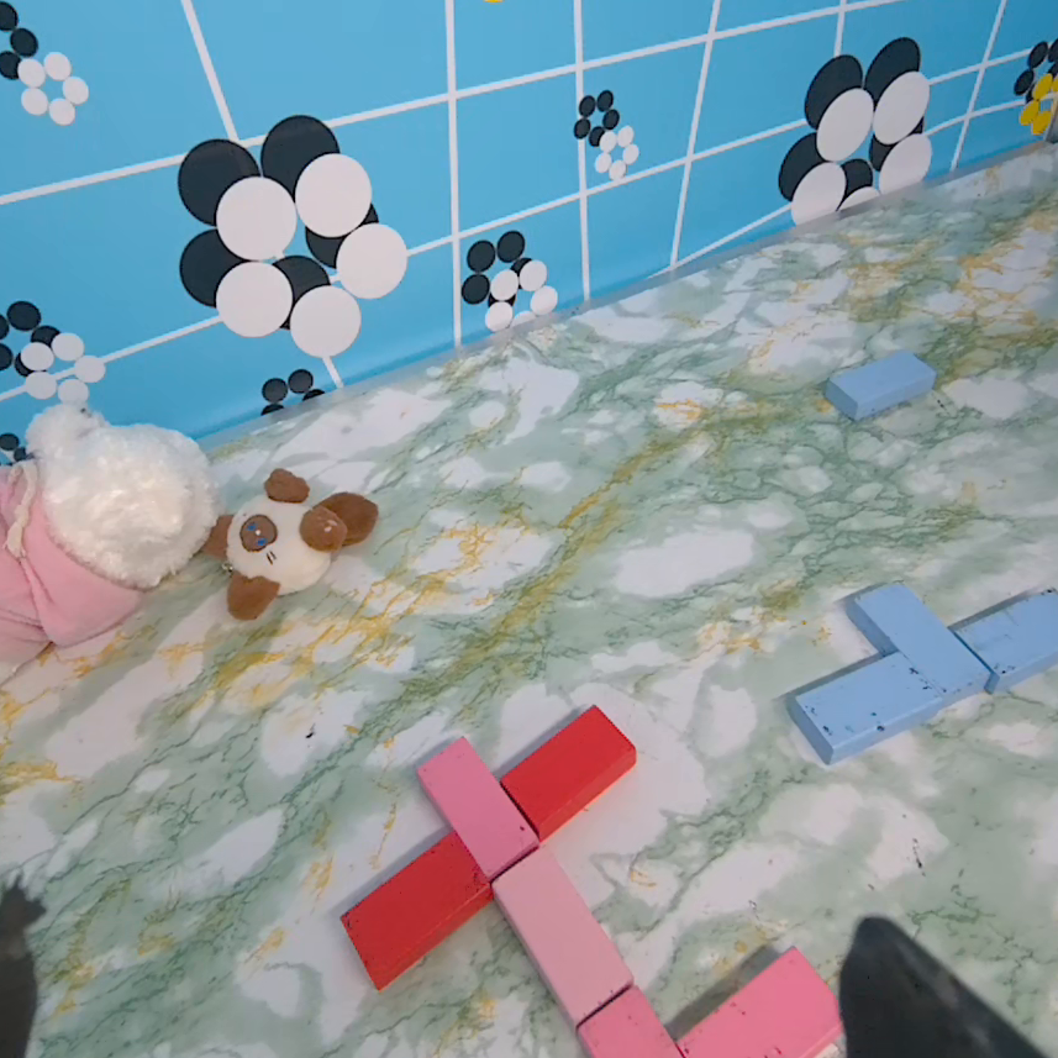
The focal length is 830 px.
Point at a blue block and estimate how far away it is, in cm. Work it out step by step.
Location: (870, 389)
Opposite edges: (833, 403), (928, 365)
Span in the image = sqrt((928 - 833)^2 + (403 - 365)^2) = 102 px
Physical span: about 6.7 cm
Depth = focal length * physical span / span in the image = 830 * 6.7 / 102 = 54.5 cm
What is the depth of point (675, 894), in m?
0.364
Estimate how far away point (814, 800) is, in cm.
38.2
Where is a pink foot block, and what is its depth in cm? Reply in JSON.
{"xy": [772, 1026], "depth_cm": 31.4}
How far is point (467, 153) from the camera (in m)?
0.615
